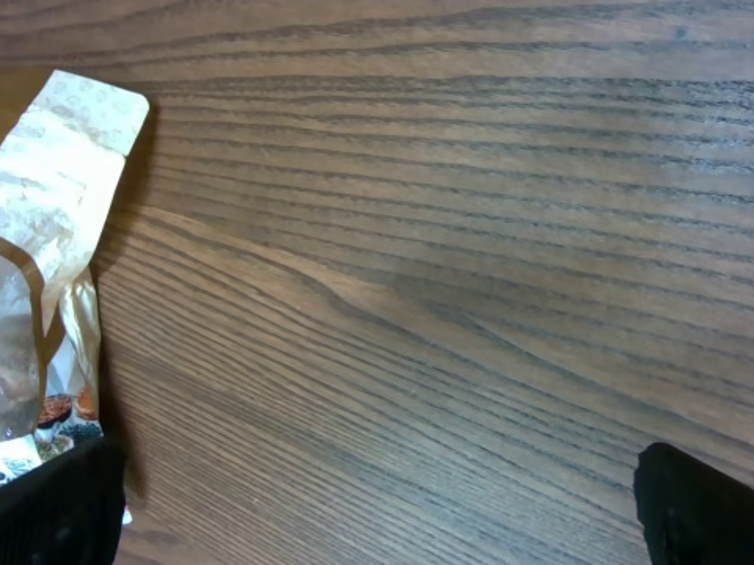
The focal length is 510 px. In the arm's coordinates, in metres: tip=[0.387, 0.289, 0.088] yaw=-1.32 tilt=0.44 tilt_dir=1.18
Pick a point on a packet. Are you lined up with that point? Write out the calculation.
Packet: pixel (18, 134)
Spot straight below the gripper: (487, 337)
Error right in the picture ≈ -0.185 m
Error up in the picture ≈ 0.073 m
Picture right, in the arm's axes = (cos(yaw), sin(yaw)) = (cos(-1.32), sin(-1.32)) = (0.248, -0.969)
Picture up, in the arm's axes = (-sin(yaw), cos(yaw)) = (0.969, 0.248)
Move = error right * picture right + error up * picture up = -0.185 * (0.248, -0.969) + 0.073 * (0.969, 0.248) = (0.025, 0.197) m
Target = tip + move = (0.387, 0.289) + (0.025, 0.197) = (0.412, 0.486) m
Length of the move = sqrt(0.025^2 + 0.197^2) = 0.199 m
Lined up (within 0.02 m)? 0.199 >= 0.02, so no
